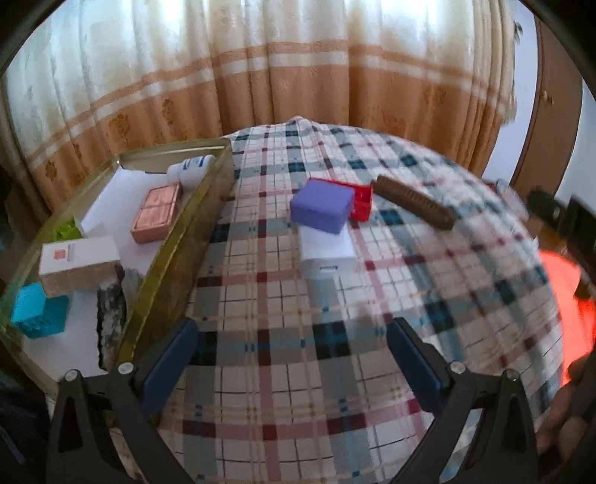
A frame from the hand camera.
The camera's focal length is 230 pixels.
Which of these is closer to the viewer: the red box at (360, 199) or the gold tin tray at (175, 257)? The gold tin tray.
The white box at (326, 253) is how far from the camera? No need to be exact. Write numbers in words. One hundred fifty-one millimetres.
The white box at (326, 253) is how far from the purple box at (322, 204)? No need to be exact. Write numbers in words. Thirty-five millimetres.
